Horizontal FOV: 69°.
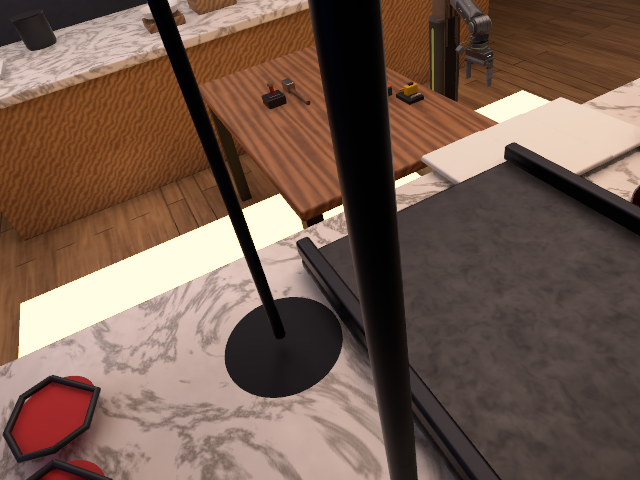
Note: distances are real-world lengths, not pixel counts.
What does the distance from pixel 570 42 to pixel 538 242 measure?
3938 millimetres

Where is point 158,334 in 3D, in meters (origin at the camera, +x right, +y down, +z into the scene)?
(-0.405, 0.237, 1.169)

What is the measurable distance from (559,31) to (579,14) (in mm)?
471

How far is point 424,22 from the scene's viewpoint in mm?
3736

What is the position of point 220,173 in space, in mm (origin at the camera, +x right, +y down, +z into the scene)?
(-163, -109, 762)

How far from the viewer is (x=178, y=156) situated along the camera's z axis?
3.431 m

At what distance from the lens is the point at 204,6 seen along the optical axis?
335.2 cm

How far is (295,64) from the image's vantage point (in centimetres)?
270.4

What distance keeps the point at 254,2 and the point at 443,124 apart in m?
2.164

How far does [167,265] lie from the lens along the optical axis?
9.124 feet

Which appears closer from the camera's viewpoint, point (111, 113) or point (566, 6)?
point (111, 113)

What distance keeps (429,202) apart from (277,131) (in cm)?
103.9

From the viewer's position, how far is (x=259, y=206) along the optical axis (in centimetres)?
307.3

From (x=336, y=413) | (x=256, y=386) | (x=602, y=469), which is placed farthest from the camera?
(x=256, y=386)

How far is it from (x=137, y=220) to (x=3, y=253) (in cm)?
93.9

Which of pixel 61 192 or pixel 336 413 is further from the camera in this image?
pixel 61 192

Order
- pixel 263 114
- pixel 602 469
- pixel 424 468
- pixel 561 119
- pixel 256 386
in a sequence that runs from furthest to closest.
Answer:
pixel 263 114 > pixel 561 119 > pixel 256 386 > pixel 424 468 > pixel 602 469

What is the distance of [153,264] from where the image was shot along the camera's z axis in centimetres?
281.0

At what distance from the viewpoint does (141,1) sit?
4480 mm

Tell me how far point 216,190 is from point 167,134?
0.521 metres

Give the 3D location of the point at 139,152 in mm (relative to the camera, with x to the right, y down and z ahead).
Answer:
(-1273, -617, 3288)

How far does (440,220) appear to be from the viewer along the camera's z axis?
123.3 centimetres

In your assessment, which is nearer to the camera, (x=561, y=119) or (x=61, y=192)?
(x=561, y=119)
